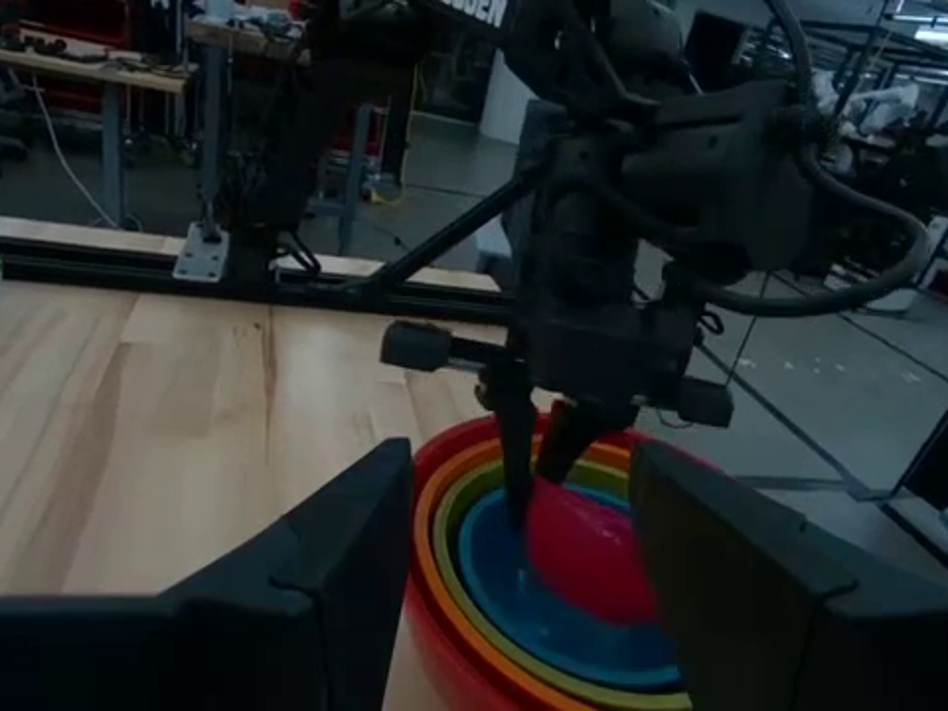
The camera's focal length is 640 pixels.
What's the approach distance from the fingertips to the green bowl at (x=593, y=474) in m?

Around 0.277 m.

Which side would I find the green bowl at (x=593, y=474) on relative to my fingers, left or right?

Right.

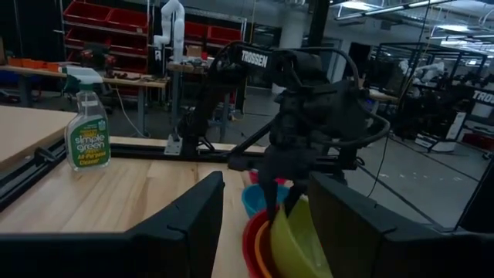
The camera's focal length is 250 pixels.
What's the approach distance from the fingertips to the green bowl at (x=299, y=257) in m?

Around 0.144 m.

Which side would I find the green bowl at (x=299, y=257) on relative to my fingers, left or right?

Right.

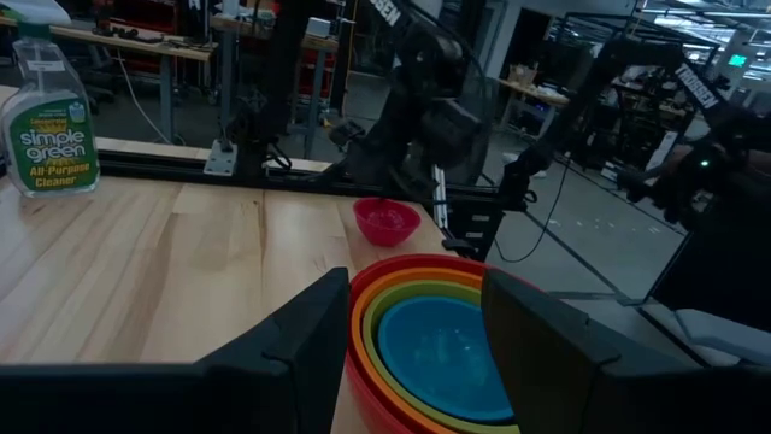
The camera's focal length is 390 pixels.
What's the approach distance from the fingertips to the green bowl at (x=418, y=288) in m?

Around 0.272 m.

